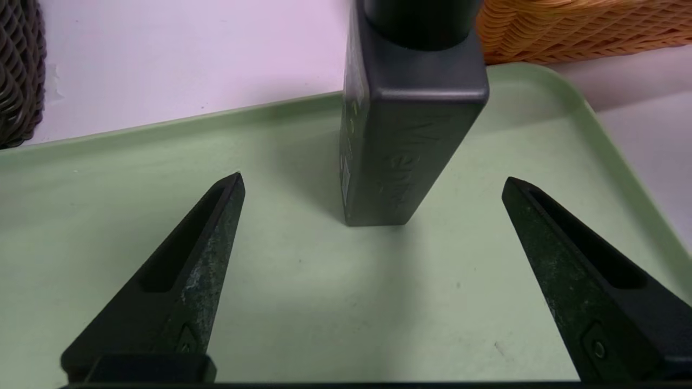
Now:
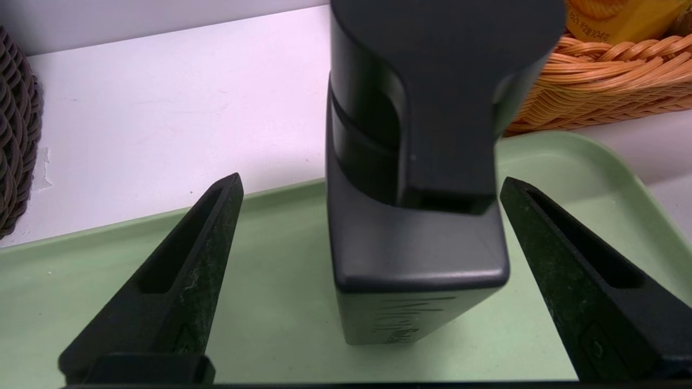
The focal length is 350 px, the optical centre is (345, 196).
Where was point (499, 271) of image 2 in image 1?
[482, 92]
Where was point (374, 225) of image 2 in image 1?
[396, 59]
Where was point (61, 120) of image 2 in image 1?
[65, 39]
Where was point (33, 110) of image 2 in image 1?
[38, 27]
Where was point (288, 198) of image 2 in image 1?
[293, 112]
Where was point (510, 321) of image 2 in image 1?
[480, 210]
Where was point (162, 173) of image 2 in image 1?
[172, 90]
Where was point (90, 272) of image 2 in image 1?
[113, 171]
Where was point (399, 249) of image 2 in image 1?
[414, 74]
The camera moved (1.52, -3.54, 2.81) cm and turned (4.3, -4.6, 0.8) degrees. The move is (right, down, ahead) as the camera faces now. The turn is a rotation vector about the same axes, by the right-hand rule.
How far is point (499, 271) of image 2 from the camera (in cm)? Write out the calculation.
In image 1: (482, 92)
Lens distortion: small
With the camera's turn undone = (482, 92) rotated by (-4.3, 4.6, -0.8) degrees = (511, 115)
Parallax in y = 115 - 271 = -156 px
Pixels from centre = 115 - 196 = -81 px
Depth = (focal length * move down - pixels from centre * move ahead) / parallax = (350 * (-3.54) - (-81) * 2.81) / (-156) = (-1239 - (-227.61)) / (-156) = -1011.39 / (-156) = 6.5 cm
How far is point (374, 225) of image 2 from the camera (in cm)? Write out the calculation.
In image 1: (396, 59)
Lens distortion: small
With the camera's turn undone = (396, 59) rotated by (-4.3, 4.6, -0.8) degrees = (422, 86)
Parallax in y = 86 - 225 = -139 px
Pixels from centre = 86 - 196 = -110 px
Depth = (focal length * move down - pixels from centre * move ahead) / parallax = (350 * (-3.54) - (-110) * 2.81) / (-139) = (-1239 - (-309.1)) / (-139) = -929.9 / (-139) = 6.7 cm
